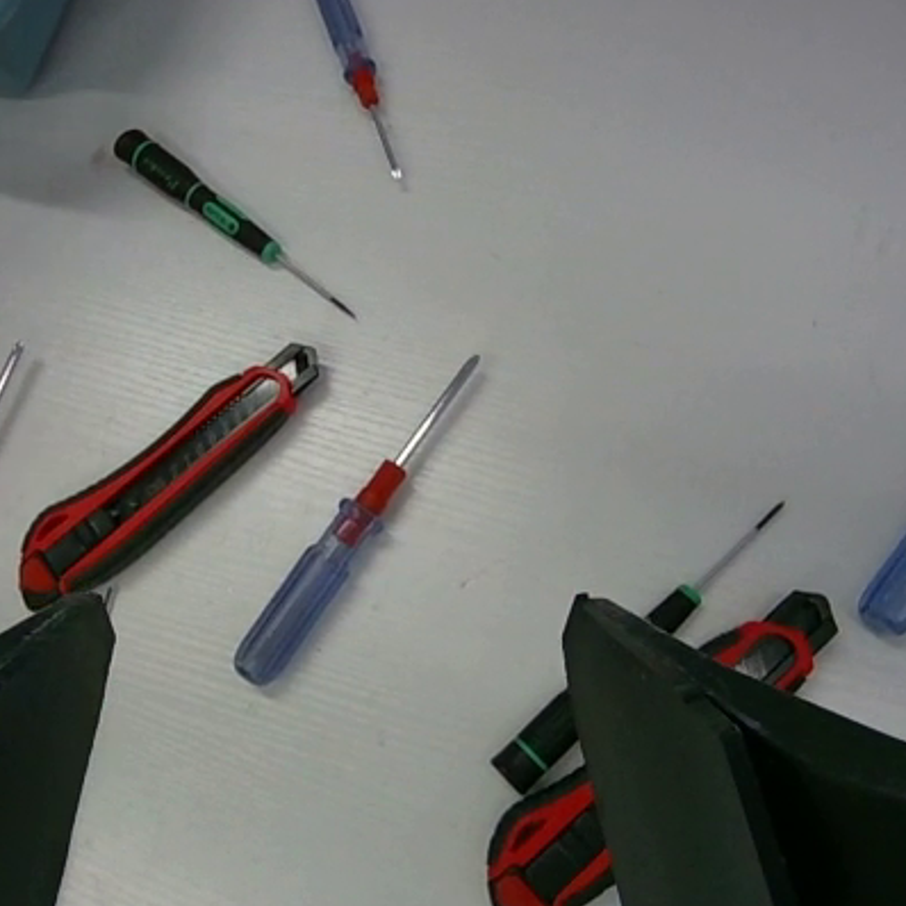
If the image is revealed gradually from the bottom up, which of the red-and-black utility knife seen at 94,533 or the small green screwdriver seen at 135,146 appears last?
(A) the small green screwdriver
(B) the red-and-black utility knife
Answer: (A)
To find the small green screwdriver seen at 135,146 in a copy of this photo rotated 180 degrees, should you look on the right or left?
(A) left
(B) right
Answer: (B)
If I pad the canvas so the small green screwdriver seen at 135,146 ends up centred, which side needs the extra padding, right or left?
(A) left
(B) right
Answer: (A)
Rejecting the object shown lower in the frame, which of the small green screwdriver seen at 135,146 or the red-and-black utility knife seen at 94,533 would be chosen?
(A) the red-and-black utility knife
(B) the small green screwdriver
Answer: (B)
